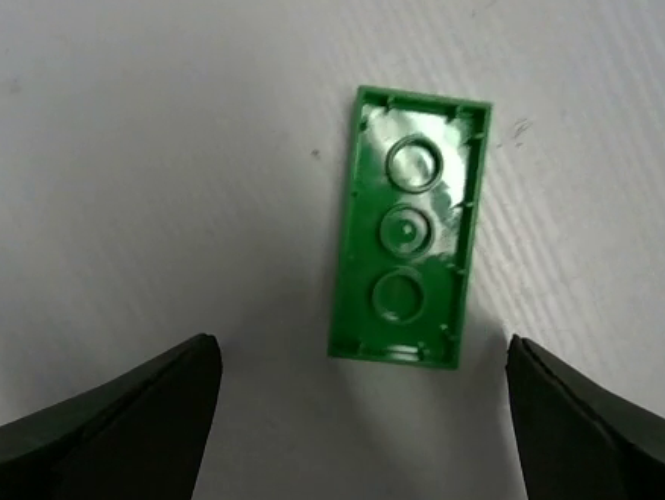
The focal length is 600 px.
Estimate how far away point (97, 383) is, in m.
0.151
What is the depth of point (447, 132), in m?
0.144
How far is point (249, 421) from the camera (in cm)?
15.4
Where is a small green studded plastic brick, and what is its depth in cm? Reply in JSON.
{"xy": [419, 143], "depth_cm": 14.3}
